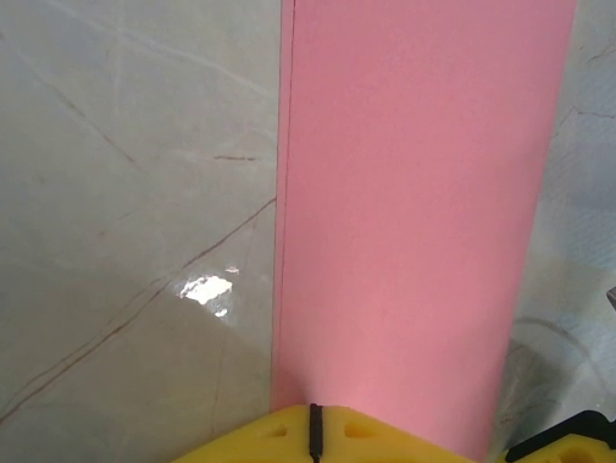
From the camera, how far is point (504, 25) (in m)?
0.11

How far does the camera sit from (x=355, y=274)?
0.09 meters

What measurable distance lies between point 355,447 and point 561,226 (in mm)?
135

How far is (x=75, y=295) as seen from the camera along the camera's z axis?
5.8 cm

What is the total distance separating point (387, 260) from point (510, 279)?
68mm

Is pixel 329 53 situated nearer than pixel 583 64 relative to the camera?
Yes

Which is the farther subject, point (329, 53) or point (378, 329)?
point (378, 329)

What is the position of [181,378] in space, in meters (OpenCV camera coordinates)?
(-0.019, 0.022, 0.071)

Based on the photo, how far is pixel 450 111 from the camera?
0.11m

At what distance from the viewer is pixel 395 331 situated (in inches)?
4.31

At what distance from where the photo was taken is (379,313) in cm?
10.3

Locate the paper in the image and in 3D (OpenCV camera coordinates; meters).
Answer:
[417, 177], at (0.023, -0.011, 0.103)

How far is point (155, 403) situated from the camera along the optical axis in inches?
2.69

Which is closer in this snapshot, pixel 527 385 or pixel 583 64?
pixel 583 64

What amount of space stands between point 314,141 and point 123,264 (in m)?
0.04

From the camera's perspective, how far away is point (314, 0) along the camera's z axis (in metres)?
0.07

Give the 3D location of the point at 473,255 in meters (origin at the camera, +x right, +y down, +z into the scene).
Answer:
(0.045, 0.007, 0.129)
